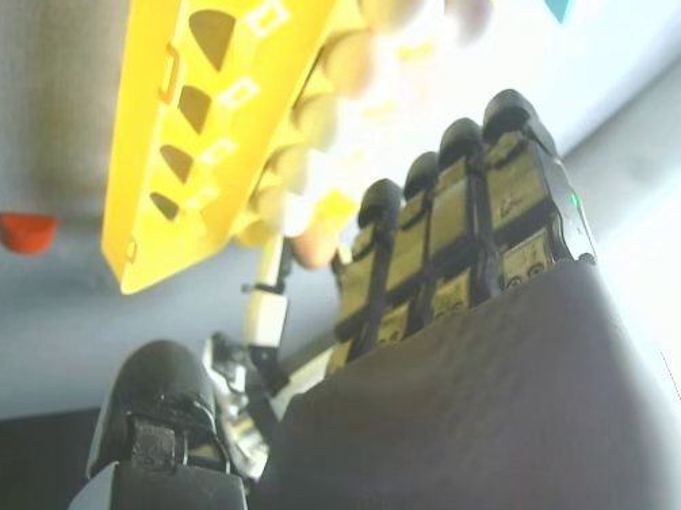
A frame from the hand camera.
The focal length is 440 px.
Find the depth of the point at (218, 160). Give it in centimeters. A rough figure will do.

25 centimeters

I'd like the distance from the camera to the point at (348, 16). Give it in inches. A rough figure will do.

8 inches

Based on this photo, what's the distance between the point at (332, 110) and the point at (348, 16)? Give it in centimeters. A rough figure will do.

5 centimeters

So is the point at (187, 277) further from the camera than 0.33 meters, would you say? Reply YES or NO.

YES

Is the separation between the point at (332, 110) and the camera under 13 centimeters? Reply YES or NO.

NO

